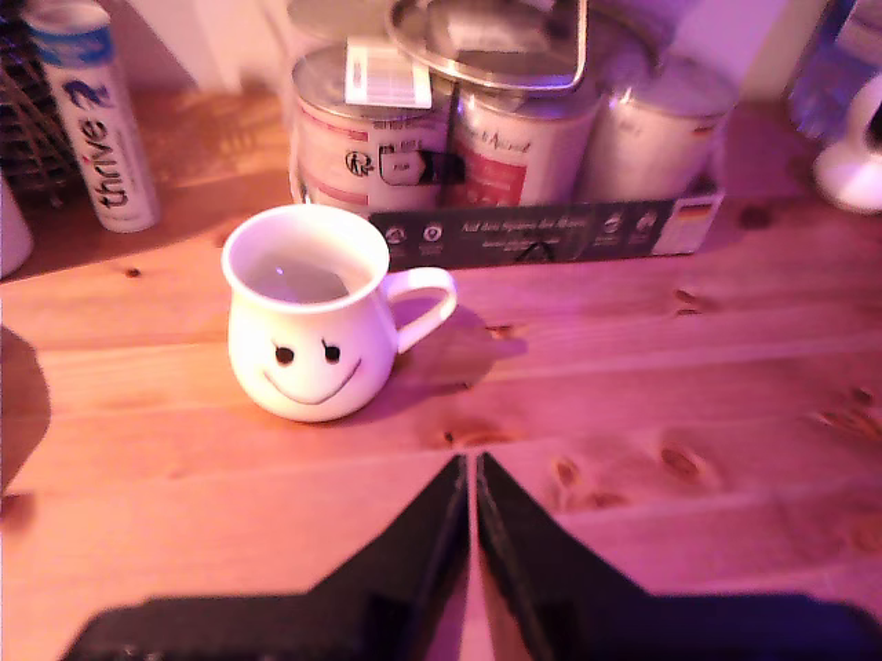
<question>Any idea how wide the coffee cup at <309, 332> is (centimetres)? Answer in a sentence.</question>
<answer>The estimated width of the coffee cup at <309, 332> is 11.1 cm.</answer>
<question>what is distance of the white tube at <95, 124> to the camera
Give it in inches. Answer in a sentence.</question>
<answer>Seen from the camera, the white tube at <95, 124> lies at a depth of 15.1 in.</answer>
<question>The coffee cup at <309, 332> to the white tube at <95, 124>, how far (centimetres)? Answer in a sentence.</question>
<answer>In the real scene, the coffee cup at <309, 332> and the white tube at <95, 124> are separated by 21.4 cm, point to point.</answer>
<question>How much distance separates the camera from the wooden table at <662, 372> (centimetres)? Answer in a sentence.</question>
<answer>The z-distance from the camera to the wooden table at <662, 372> is 40.1 cm.</answer>
